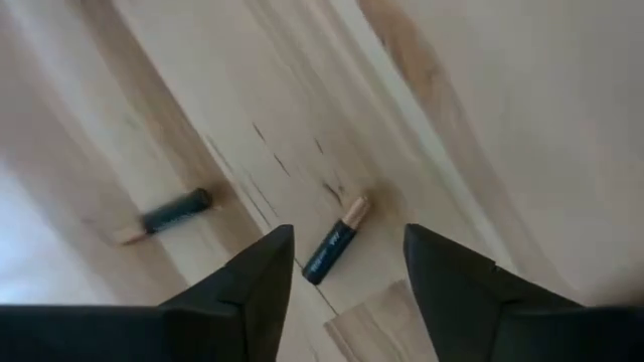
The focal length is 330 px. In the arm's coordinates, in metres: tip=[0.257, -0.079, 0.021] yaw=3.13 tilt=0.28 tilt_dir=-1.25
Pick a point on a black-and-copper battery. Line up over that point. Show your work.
Black-and-copper battery: at (340, 235)
Spot straight below the gripper: (355, 217)
Error right in the image ≈ -0.007 m
Error up in the image ≈ -0.008 m
Image right, in the arm's axes = (cos(yaw), sin(yaw)) = (cos(3.13), sin(3.13)) = (-1.000, 0.012)
Image up, in the arm's axes = (-sin(yaw), cos(yaw)) = (-0.012, -1.000)
Move = error right · image right + error up · image up = -0.007 · (-1.000, 0.012) + (-0.008) · (-0.012, -1.000) = (0.007, 0.008) m
Goal = tip + move = (0.257, -0.079) + (0.007, 0.008) = (0.264, -0.071) m
Length of the move = √(0.007² + 0.008²) = 0.011 m
Lined up to begin with (within 0.02 m)? 0.011 < 0.02, so yes
